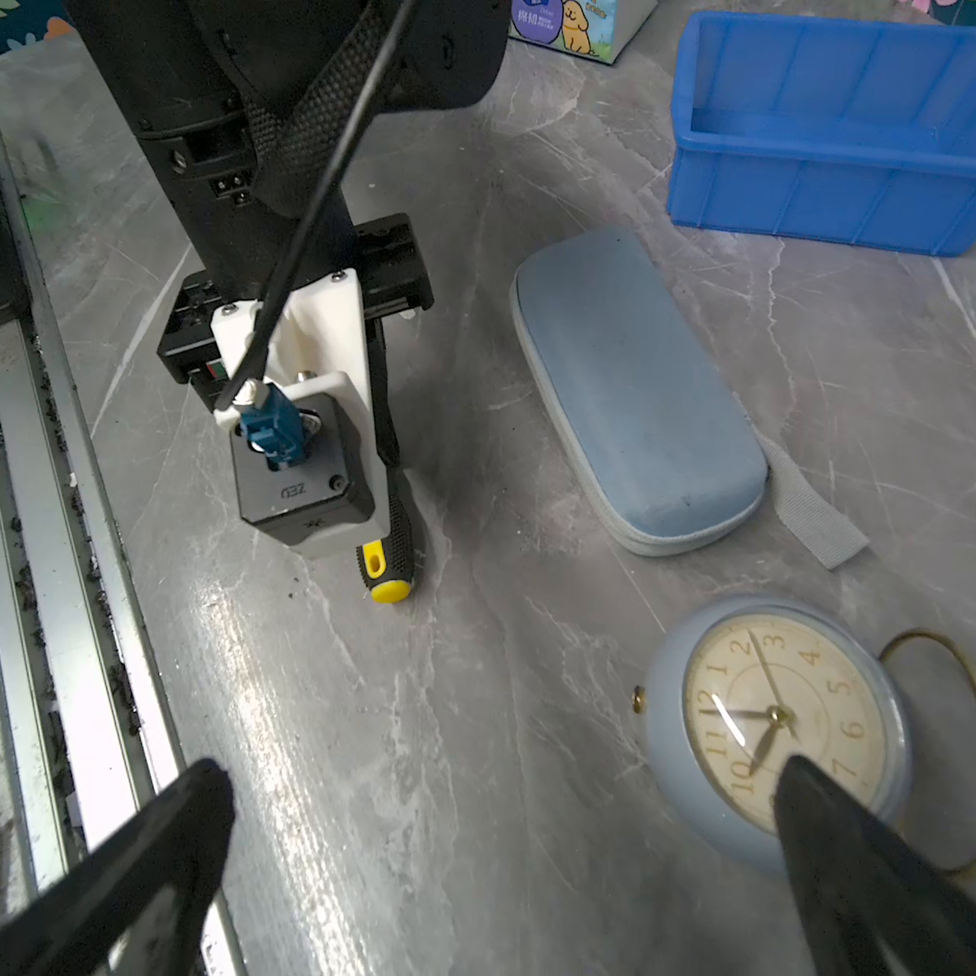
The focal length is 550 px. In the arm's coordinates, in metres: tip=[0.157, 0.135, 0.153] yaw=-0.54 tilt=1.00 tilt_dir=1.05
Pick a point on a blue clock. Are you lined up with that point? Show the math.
Blue clock: pixel (777, 718)
Going straight down, the gripper lands at: (495, 798)
Offset right in the picture ≈ 0.095 m
Offset up in the picture ≈ 0.019 m
Picture right, in the arm's axes = (cos(yaw), sin(yaw)) = (cos(-0.54), sin(-0.54)) = (0.858, -0.514)
Picture up, in the arm's axes = (-sin(yaw), cos(yaw)) = (0.514, 0.858)
Move = offset right × picture right + offset up × picture up = 0.095 × (0.858, -0.514) + 0.019 × (0.514, 0.858) = (0.091, -0.033) m
New position = tip + move = (0.157, 0.135) + (0.091, -0.033) = (0.248, 0.102) m
Distance to move = √(0.091² + (-0.033)²) = 0.097 m
Lined up (within 0.02 m)? 0.097 ≥ 0.02, so no
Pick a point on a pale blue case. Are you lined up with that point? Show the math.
Pale blue case: pixel (632, 389)
Going straight down, the gripper lands at: (495, 798)
Offset right in the picture ≈ 0.068 m
Offset up in the picture ≈ 0.156 m
Picture right, in the arm's axes = (cos(yaw), sin(yaw)) = (cos(-0.54), sin(-0.54)) = (0.858, -0.514)
Picture up, in the arm's axes = (-sin(yaw), cos(yaw)) = (0.514, 0.858)
Move = offset right × picture right + offset up × picture up = 0.068 × (0.858, -0.514) + 0.156 × (0.514, 0.858) = (0.139, 0.099) m
New position = tip + move = (0.157, 0.135) + (0.139, 0.099) = (0.296, 0.234) m
Distance to move = √(0.139² + 0.099²) = 0.171 m
Lined up (within 0.02 m)? 0.171 ≥ 0.02, so no
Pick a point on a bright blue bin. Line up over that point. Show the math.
Bright blue bin: pixel (862, 193)
Going straight down, the gripper lands at: (495, 798)
Offset right in the picture ≈ 0.218 m
Offset up in the picture ≈ 0.284 m
Picture right, in the arm's axes = (cos(yaw), sin(yaw)) = (cos(-0.54), sin(-0.54)) = (0.858, -0.514)
Picture up, in the arm's axes = (-sin(yaw), cos(yaw)) = (0.514, 0.858)
Move = offset right × picture right + offset up × picture up = 0.218 × (0.858, -0.514) + 0.284 × (0.514, 0.858) = (0.333, 0.132) m
New position = tip + move = (0.157, 0.135) + (0.333, 0.132) = (0.490, 0.267) m
Distance to move = √(0.333² + 0.132²) = 0.358 m
Lined up before moving (within 0.02 m)? 0.358 ≥ 0.02, so no
